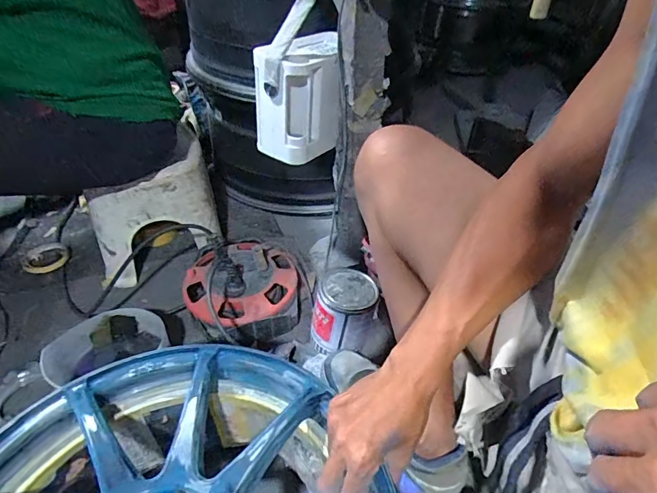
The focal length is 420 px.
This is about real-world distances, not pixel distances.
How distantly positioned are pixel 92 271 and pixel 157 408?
0.45m

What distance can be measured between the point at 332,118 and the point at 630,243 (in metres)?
0.48

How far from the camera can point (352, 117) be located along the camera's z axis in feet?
2.15

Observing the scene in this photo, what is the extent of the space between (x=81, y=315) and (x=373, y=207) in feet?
2.06

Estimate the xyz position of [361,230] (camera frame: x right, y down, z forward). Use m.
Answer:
(0.064, -0.030, 0.788)

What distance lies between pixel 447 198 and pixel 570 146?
0.14 metres

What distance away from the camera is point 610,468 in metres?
0.17

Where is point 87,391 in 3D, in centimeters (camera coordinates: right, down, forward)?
(-26.3, 15.9, 47.7)

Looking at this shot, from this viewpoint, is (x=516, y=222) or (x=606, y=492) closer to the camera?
(x=606, y=492)

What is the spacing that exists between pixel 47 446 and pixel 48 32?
1.556 feet

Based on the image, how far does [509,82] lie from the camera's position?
5.072 ft

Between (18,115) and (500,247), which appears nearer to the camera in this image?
(500,247)

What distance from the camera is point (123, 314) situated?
2.295 ft

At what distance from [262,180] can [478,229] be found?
716 mm

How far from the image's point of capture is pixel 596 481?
18.0cm

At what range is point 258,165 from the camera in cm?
101.3

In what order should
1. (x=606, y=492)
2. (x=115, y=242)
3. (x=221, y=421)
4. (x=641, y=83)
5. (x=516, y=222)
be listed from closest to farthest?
(x=606, y=492)
(x=641, y=83)
(x=516, y=222)
(x=221, y=421)
(x=115, y=242)

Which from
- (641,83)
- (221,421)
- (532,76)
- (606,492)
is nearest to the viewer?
(606,492)

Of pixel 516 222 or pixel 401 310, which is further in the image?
pixel 401 310

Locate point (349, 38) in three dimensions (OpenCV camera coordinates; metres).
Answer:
(0.032, -0.295, 0.597)

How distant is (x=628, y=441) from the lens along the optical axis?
6.51 inches

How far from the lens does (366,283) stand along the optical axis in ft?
2.39

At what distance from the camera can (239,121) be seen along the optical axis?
36.68 inches
